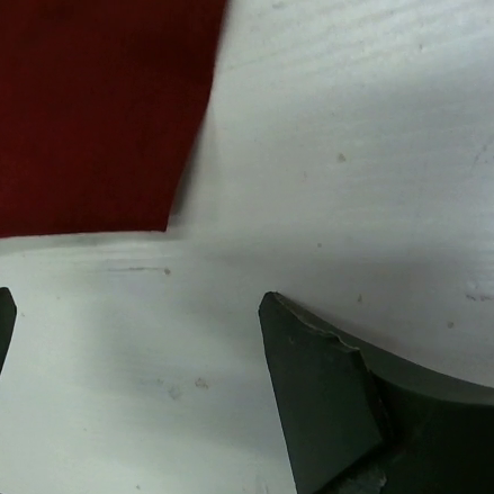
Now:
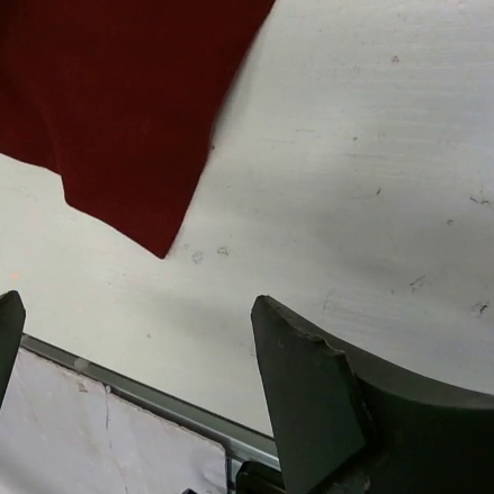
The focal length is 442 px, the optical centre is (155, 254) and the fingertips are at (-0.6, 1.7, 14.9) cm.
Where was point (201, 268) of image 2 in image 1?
[182, 404]
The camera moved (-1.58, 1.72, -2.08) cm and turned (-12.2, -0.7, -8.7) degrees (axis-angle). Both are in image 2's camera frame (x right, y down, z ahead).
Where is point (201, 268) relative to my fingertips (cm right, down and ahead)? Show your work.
Same point in image 1: (182, 404)
Lens distortion: small
Without the rotation = (182, 404) rotated by (12.2, 0.7, 8.7) degrees = (171, 308)
Disparity in y = 308 - 268 = 40 px
Pixels from centre = 308 - 254 = 54 px
Depth = (focal length × move down - pixels from centre × move ahead) / disparity = (442 × 1.72 - 54 × (-2.08)) / 40 = (760.24 - (-112.32)) / 40 = 872.56 / 40 = 21.8 cm
Right of the camera = (x - centre x) × depth / focal length = (201 - 155) × 21.8 / 442 = 2.3 cm
Down from the camera = (y - centre y) × depth / focal length = (268 - 254) × 21.8 / 442 = 0.7 cm
Offset = (right, down, depth) - fingertips = (2.3, 0.7, 21.8) - (-0.6, 1.7, 14.9) = (2.9, -1.0, 6.9) cm
Between the fingers? no
